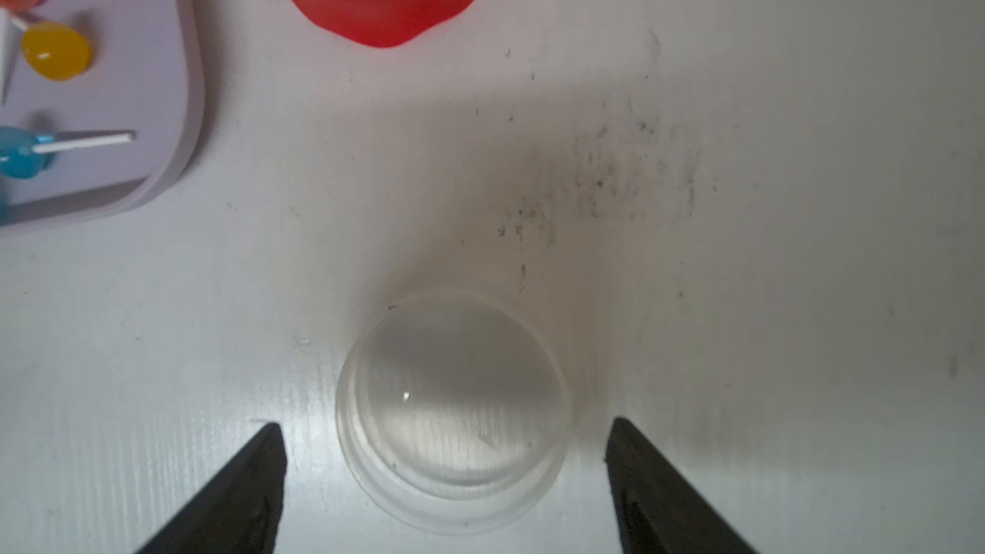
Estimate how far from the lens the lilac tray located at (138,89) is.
Roughly 12.7cm
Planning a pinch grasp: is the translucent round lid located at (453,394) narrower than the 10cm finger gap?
Yes
